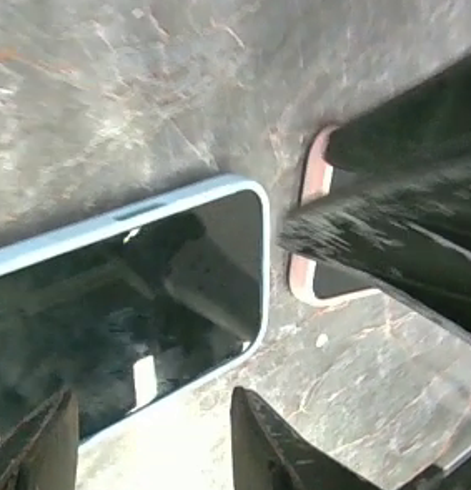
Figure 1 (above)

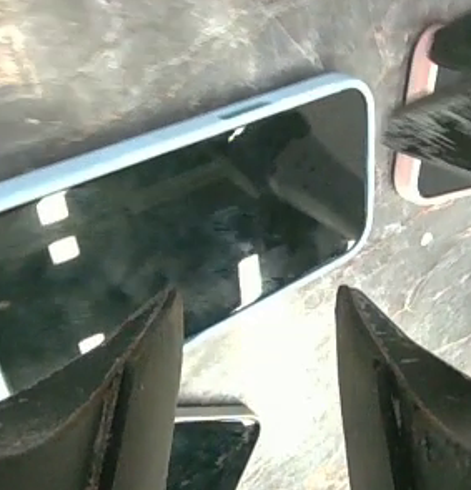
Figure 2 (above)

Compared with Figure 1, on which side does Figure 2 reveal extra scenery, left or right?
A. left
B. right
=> A.
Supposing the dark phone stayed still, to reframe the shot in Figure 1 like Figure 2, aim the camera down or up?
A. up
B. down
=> B.
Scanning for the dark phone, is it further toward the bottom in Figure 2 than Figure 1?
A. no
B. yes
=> A.
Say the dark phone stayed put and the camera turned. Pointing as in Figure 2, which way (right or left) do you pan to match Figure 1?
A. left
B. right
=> B.
